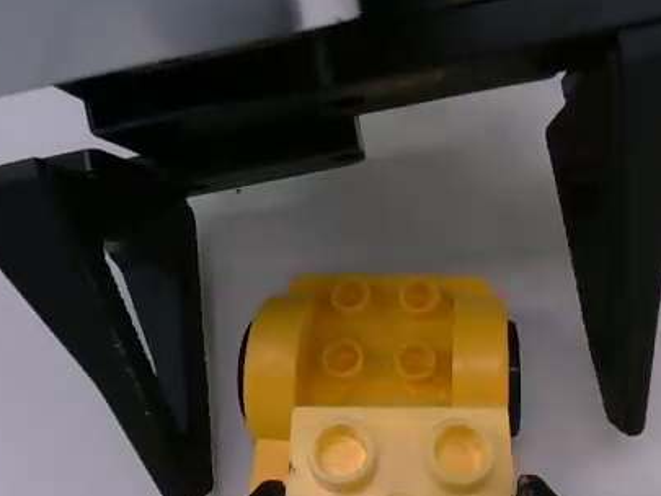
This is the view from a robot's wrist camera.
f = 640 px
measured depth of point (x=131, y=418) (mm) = 132
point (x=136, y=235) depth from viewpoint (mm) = 146
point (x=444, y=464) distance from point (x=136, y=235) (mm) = 89
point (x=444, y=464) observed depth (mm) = 88
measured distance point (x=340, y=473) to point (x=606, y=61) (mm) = 80
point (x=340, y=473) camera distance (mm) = 89
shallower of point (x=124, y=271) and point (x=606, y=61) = point (x=606, y=61)
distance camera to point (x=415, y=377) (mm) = 128
